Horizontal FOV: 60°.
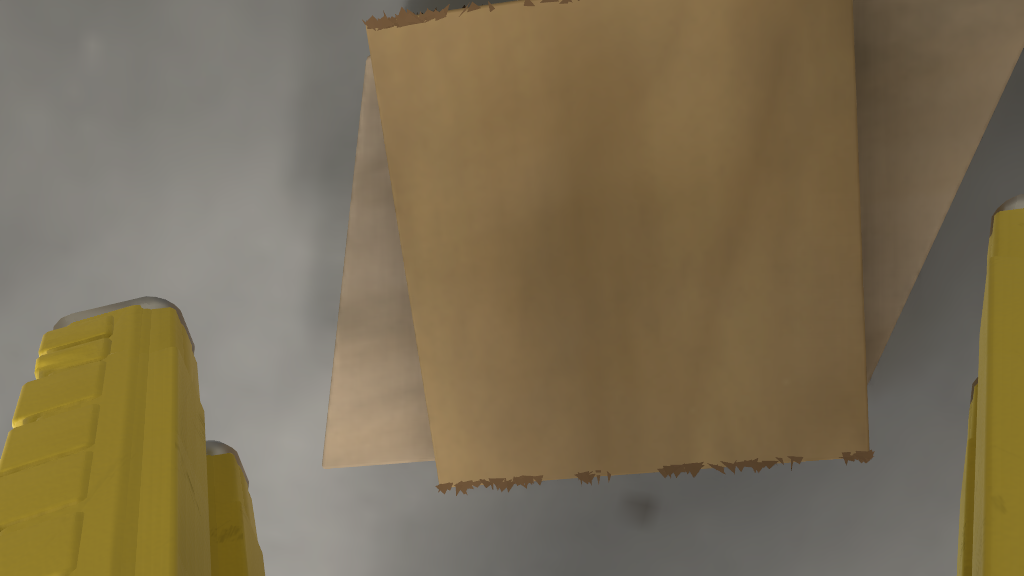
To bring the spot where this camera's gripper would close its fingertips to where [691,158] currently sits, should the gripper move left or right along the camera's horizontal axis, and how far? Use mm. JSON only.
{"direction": "right", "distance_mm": 24}

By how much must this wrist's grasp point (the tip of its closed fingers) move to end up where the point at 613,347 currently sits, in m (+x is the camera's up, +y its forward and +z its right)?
(0.000, 0.036, 0.010)

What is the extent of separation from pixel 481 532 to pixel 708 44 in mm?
128

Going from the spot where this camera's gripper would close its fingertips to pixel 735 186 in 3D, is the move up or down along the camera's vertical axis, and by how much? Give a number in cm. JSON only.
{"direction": "up", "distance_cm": 3.2}

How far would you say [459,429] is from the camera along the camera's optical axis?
0.19m

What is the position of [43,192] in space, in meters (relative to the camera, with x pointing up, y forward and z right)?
(0.023, 0.211, -0.112)

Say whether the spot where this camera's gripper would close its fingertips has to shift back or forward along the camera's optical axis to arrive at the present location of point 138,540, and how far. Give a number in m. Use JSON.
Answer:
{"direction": "back", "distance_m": 0.054}

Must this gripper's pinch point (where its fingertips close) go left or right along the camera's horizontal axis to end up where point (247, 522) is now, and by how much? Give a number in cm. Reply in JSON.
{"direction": "left", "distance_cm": 5.3}

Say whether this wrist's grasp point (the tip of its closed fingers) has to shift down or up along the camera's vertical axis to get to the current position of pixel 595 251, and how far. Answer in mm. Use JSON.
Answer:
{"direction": "up", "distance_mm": 19}

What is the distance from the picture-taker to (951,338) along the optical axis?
197 millimetres

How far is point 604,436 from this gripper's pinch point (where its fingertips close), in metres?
0.05

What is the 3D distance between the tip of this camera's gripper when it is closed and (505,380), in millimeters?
42

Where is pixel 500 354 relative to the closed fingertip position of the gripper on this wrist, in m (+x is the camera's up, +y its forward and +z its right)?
(-0.002, 0.039, -0.013)

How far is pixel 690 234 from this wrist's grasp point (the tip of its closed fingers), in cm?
4.4

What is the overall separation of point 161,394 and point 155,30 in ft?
0.38

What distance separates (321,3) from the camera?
19.3 centimetres

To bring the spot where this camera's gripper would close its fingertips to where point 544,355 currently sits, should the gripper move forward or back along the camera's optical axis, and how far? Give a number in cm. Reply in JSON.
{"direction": "forward", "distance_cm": 3.8}

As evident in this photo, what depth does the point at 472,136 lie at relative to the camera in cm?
17.4

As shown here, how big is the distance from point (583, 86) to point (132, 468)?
0.11 meters

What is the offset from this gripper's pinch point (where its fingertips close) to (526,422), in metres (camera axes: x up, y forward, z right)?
(-0.017, 0.042, -0.008)
